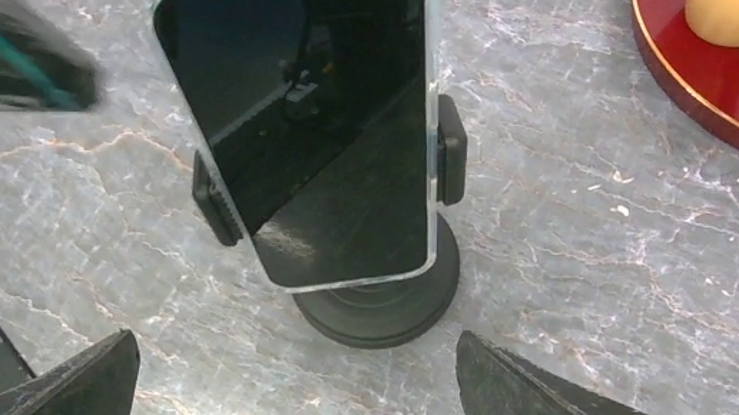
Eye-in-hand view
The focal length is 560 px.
Query: How far apart are the jaw tips and the red tray located at [715, 83]?
Result: It's 15.5 inches.
Query: If we only count the gripper's forward direction, how far is the black phone stand located at [384, 315] from the fingertips?
Result: Around 4.8 inches to go.
Query: Compute the lateral displacement of the black phone stand located at [384, 315] from the center of the fingertips.
Result: Probably 2.1 inches to the right.
